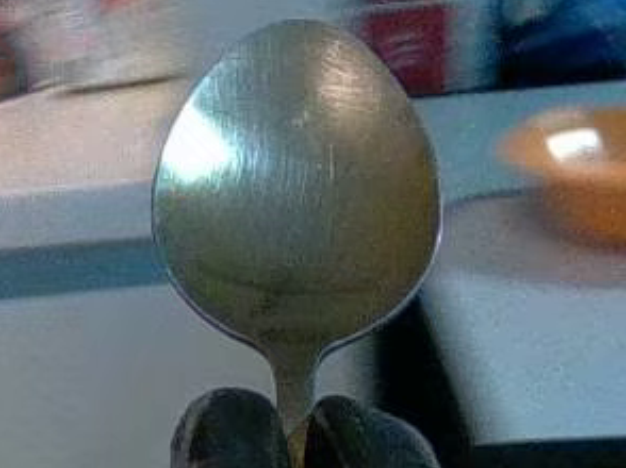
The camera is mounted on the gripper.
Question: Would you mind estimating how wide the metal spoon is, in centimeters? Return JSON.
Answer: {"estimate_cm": 4.3}

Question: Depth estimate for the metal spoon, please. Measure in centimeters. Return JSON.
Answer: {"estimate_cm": 12.3}

